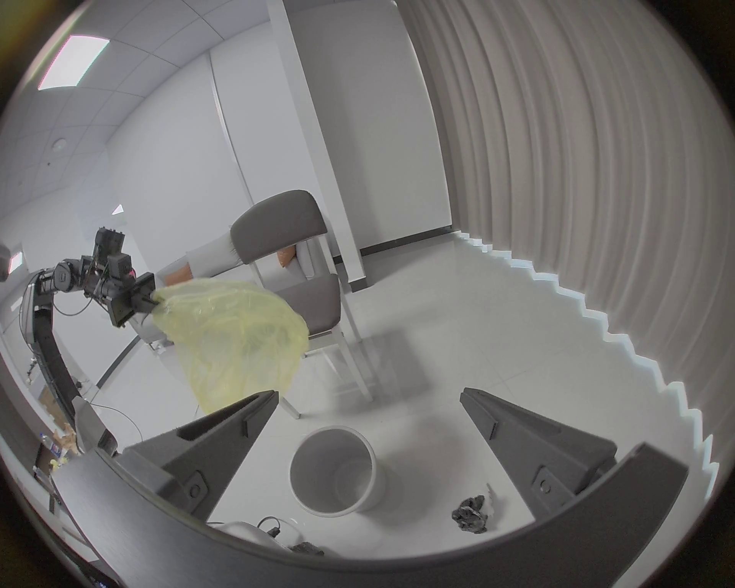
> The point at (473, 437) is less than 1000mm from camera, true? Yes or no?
Yes.
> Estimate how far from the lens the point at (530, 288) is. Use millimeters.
Approximately 1003mm.
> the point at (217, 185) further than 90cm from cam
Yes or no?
Yes.
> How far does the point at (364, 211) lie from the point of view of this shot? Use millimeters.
1937mm from the camera.
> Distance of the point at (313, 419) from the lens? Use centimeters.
I'd estimate 72.9cm.
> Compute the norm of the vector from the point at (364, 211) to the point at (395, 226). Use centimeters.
My estimate is 37.2cm.
